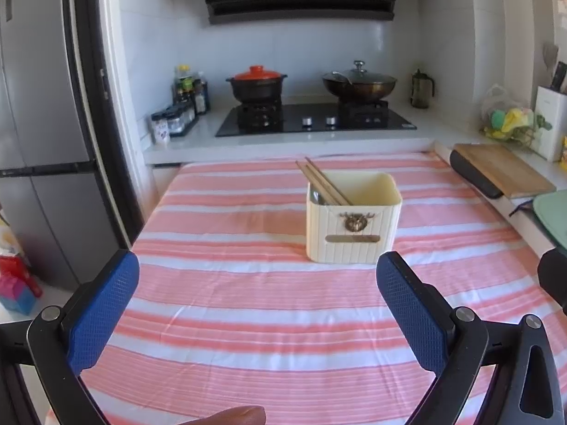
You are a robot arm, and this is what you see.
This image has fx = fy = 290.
(1) 47 centimeters wide hole, the red-lidded pot pass or not
1: Yes
2: No
Solution: 1
(2) Estimate the true distance between the fridge at (37, 140) and the red-lidded pot at (254, 86).
1: 41.5 centimeters
2: 19.1 centimeters
3: 196.1 centimeters
4: 90.3 centimeters
Solution: 4
